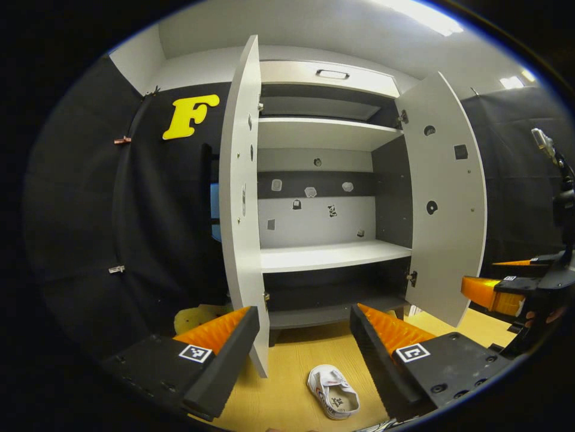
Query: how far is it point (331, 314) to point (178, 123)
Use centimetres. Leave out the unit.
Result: 117.3
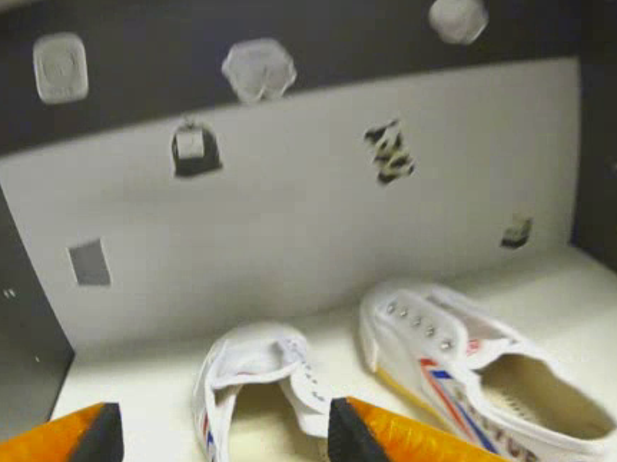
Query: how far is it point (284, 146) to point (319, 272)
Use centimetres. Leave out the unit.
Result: 11.8
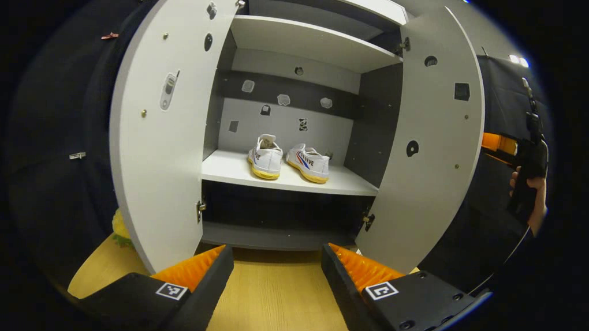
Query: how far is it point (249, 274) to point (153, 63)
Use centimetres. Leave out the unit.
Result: 57.8
